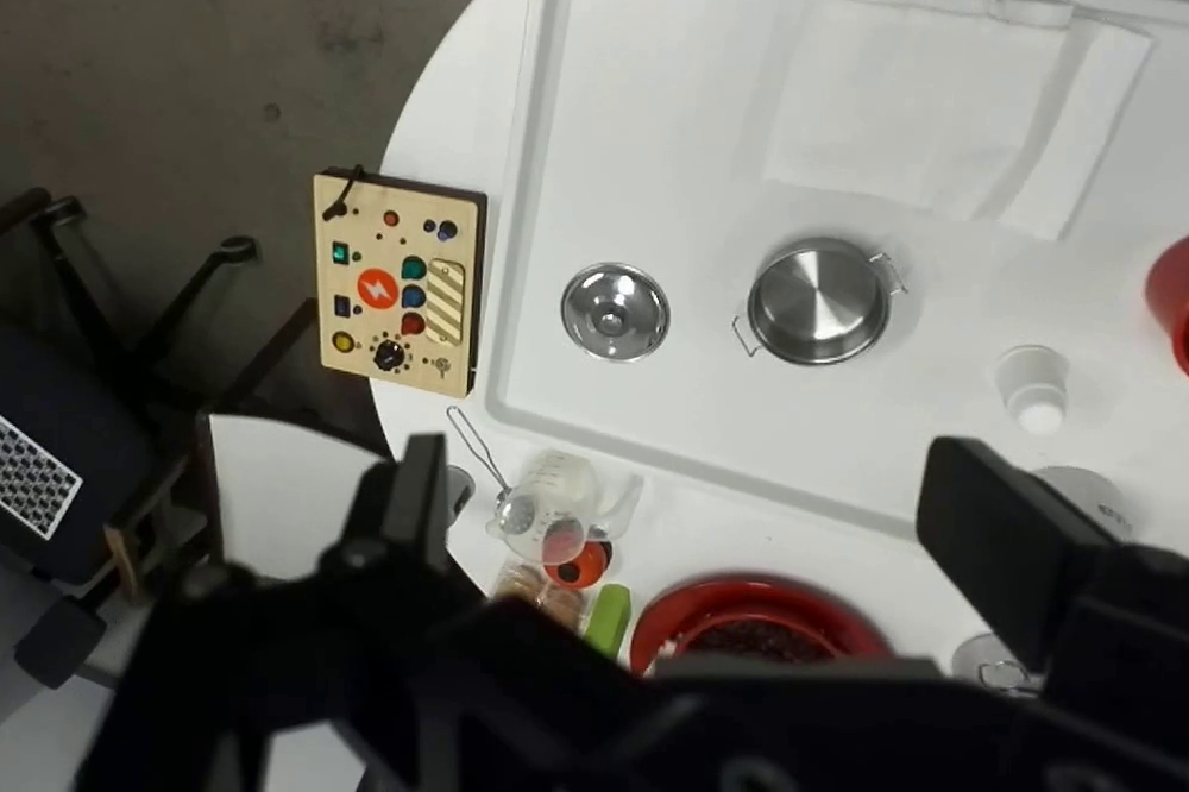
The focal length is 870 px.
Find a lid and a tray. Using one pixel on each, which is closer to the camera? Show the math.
Lid: pixel (612, 296), depth ~ 74.5 cm
Tray: pixel (665, 11), depth ~ 62.6 cm
Comparison: 62.6 < 74.5
Answer: tray
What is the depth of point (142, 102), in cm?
169.1
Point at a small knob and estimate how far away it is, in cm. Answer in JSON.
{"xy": [390, 353], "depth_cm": 82.3}
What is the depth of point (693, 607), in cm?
88.4
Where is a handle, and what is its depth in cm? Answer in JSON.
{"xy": [881, 258], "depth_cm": 65.7}
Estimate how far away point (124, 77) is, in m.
1.675
